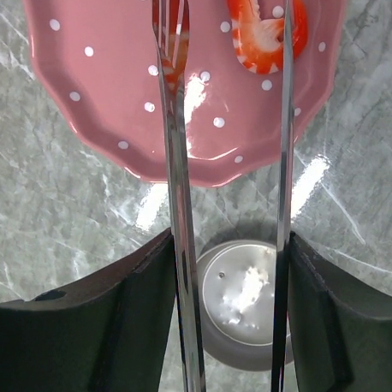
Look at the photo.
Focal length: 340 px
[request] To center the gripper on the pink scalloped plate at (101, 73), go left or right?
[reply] left
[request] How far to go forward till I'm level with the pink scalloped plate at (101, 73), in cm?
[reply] about 12.6 centimetres
